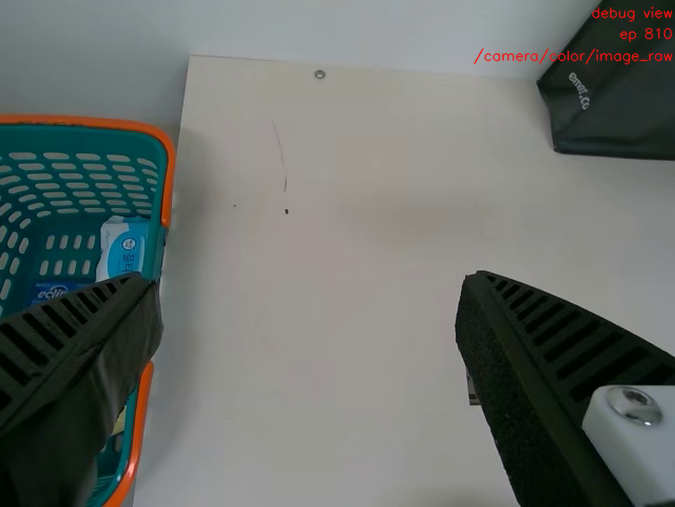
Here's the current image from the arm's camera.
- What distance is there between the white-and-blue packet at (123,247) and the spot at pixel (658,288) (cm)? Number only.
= 65.9
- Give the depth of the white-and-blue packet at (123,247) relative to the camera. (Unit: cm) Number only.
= 51.8
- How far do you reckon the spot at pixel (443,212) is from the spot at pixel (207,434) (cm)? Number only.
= 34.6
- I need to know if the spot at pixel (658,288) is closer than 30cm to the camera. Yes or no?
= no
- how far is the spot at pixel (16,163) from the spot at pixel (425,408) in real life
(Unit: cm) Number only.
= 52.2
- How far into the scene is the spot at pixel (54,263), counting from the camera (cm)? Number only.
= 55.0
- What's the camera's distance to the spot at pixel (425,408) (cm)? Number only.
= 40.6
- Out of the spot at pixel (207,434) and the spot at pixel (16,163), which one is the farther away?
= spot at pixel (16,163)
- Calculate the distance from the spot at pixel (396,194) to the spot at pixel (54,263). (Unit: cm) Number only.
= 46.4
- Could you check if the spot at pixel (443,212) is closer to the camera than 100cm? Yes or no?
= yes
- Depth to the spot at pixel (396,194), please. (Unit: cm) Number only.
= 49.4
